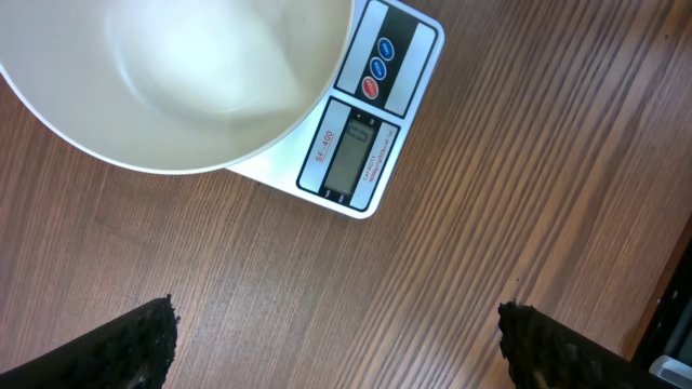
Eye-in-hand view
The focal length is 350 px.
The scale at [330, 163] is located 17 centimetres from the end effector's fingertips.
Aligning the claw with the red button at [371, 90] in the end effector's frame takes 2 centimetres to the right and 3 centimetres up.
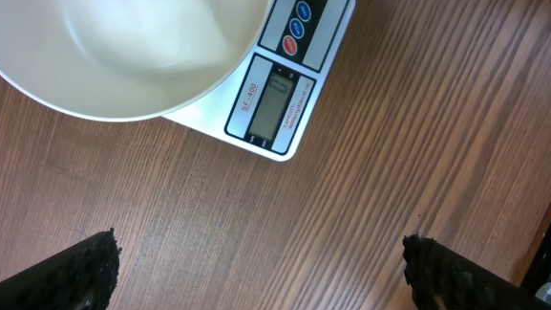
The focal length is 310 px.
The scale at [254, 112] is located 17 centimetres from the end effector's fingertips.
Aligning the claw with the red button at [290, 47] in the end effector's frame takes 2 centimetres to the right and 3 centimetres up.
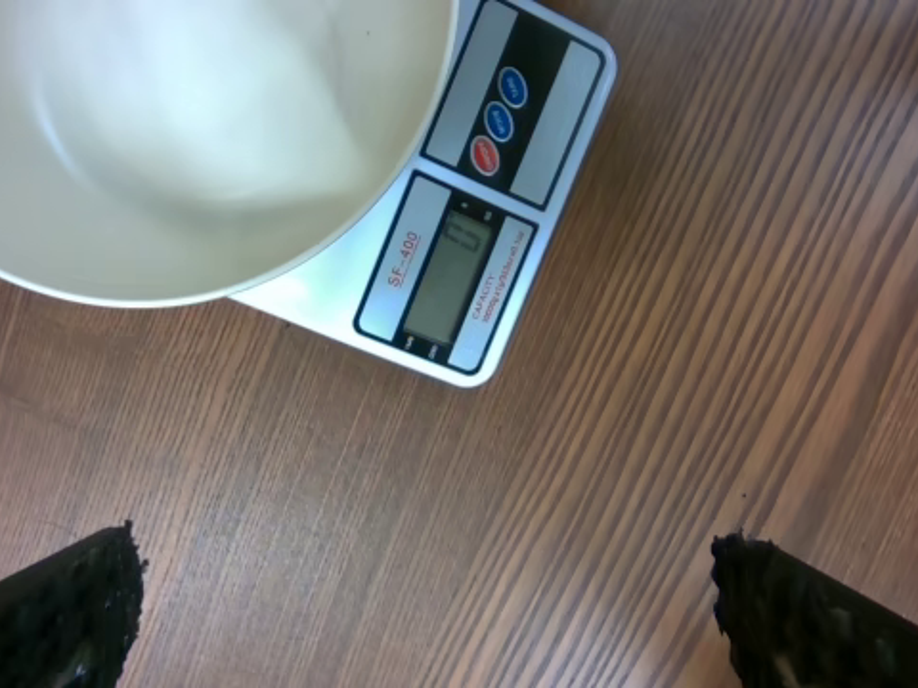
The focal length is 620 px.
The red button at [486, 159] is located 19 centimetres from the end effector's fingertips.
